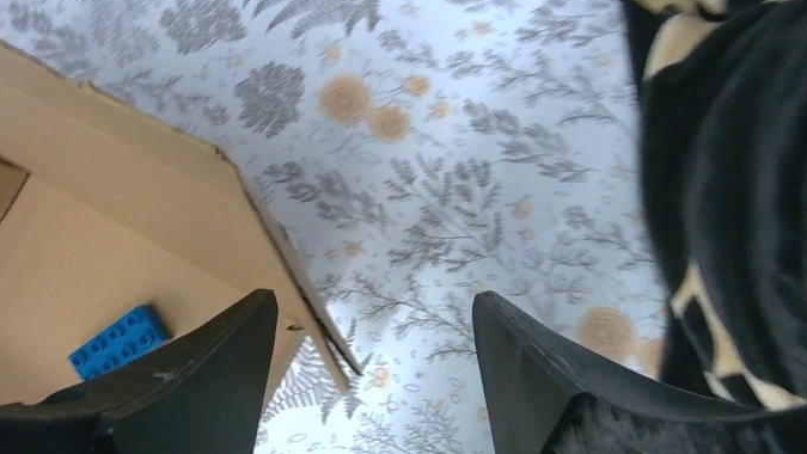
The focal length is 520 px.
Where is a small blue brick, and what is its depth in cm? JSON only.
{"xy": [138, 332], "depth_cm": 36.8}
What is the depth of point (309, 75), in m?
0.414
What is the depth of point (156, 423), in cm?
6.8
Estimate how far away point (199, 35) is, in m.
0.426
